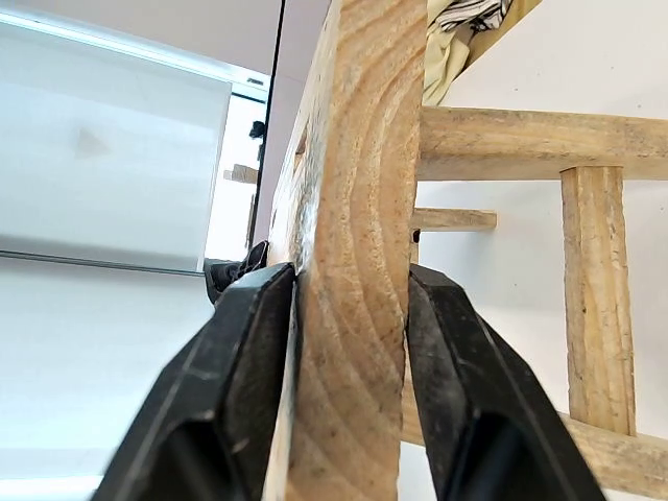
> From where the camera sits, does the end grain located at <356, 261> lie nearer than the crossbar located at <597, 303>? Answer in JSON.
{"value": true}
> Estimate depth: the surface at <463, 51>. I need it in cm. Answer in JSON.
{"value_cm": 41.2}
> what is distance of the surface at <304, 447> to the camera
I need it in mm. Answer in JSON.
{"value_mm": 76}
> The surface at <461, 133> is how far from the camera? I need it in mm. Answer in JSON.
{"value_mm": 100}
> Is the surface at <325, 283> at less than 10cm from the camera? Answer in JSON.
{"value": true}
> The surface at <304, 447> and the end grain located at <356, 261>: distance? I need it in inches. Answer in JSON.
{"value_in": 1.8}
